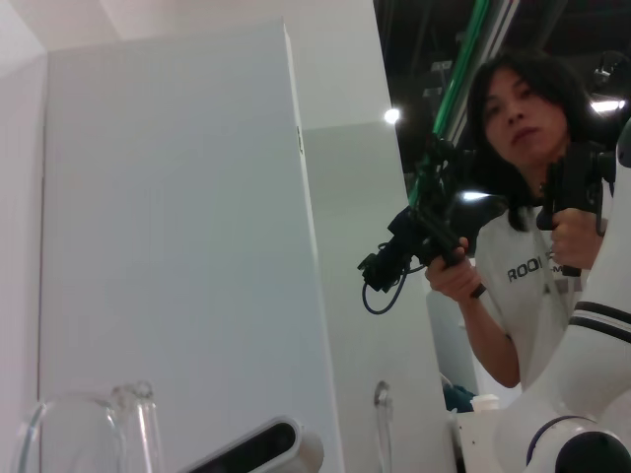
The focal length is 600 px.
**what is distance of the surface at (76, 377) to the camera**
Somewhere near 80.2cm.

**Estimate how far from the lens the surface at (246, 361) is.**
Around 80.6cm.

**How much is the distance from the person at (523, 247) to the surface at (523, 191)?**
Straight line: 11.1cm.

